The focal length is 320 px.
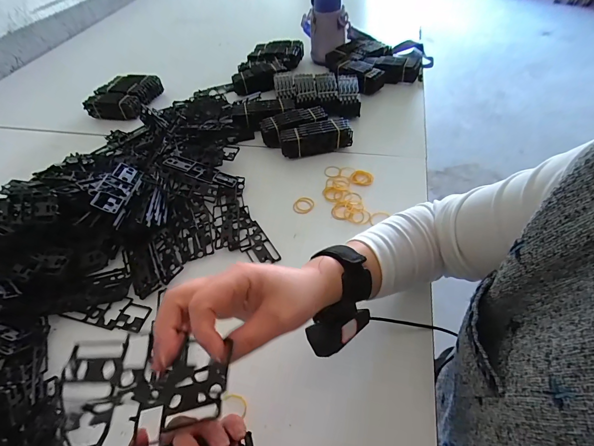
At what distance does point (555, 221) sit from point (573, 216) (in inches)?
0.41

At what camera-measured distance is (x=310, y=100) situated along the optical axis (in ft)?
2.19

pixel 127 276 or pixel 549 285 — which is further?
pixel 127 276

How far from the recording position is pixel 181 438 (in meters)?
0.22

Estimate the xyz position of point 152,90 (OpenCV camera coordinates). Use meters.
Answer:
(-0.351, -0.322, 0.775)

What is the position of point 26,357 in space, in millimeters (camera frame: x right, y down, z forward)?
(-313, 156, 369)

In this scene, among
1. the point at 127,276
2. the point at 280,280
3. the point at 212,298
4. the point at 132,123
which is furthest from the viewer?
the point at 132,123

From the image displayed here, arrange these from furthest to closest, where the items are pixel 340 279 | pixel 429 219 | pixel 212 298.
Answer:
pixel 429 219
pixel 340 279
pixel 212 298

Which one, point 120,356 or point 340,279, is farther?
point 340,279

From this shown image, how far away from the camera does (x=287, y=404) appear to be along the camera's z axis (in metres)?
0.37

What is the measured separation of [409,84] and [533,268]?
64.1 centimetres

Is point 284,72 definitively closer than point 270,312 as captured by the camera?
No

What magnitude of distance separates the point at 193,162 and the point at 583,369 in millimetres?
540

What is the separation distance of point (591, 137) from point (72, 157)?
2493mm

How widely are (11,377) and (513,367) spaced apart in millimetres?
475

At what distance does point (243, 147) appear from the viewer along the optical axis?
0.64 meters

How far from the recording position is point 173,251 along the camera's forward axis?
45.7 cm

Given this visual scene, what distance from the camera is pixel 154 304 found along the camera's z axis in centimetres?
41.6

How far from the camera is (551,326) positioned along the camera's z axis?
21.3 cm

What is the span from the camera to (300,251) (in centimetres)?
45.1

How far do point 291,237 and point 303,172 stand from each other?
148mm

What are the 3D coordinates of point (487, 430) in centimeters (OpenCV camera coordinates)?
(15.2, 16.5, 25.4)

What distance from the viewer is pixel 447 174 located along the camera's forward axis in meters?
1.64
